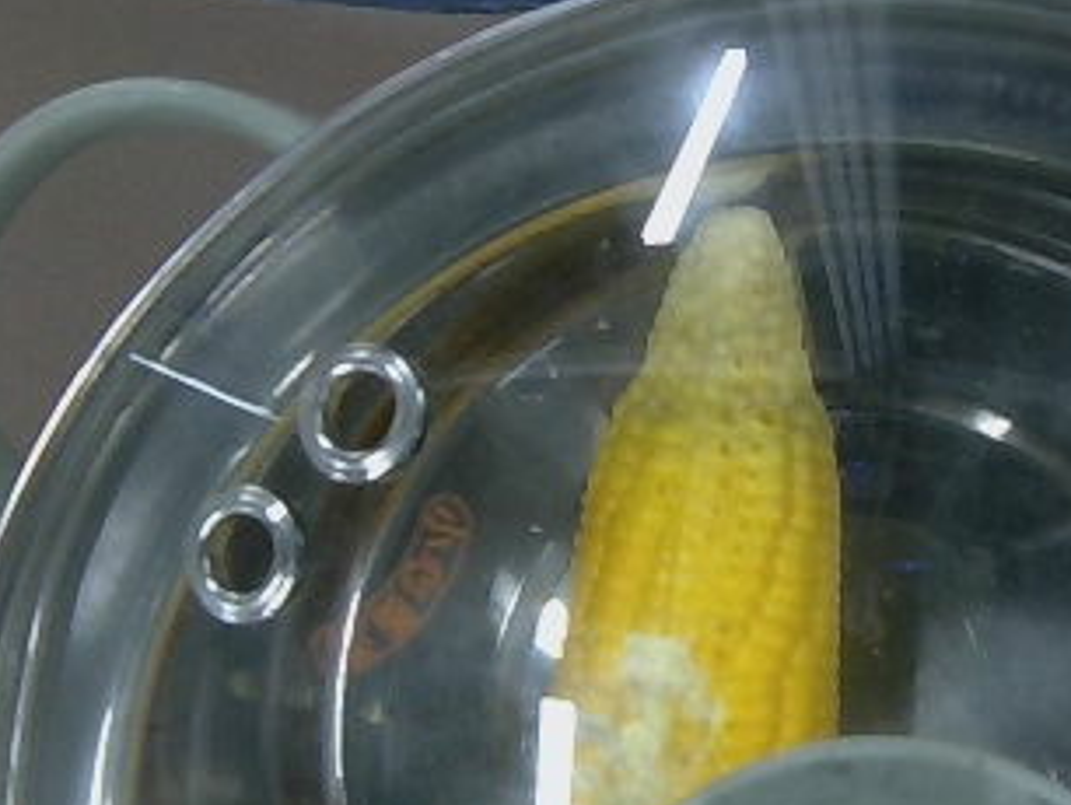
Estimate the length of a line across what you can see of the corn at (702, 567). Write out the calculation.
Physical size ≈ 4.1 cm
Edge pixels: (575, 567), (838, 567)
Apparent size = 838 - 575 = 263 px
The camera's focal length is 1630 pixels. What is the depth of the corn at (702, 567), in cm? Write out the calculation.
Distance = focal length · physical size / apparent size = 1630 · 4.1 / 263 = 25.4 cm
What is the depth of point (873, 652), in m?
0.305
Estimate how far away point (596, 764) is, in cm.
25.1
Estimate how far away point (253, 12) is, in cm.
33.7
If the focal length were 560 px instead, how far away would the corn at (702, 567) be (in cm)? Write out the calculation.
Distance = focal length · physical size / apparent size = 560 · 4.1 / 263 = 8.7 cm
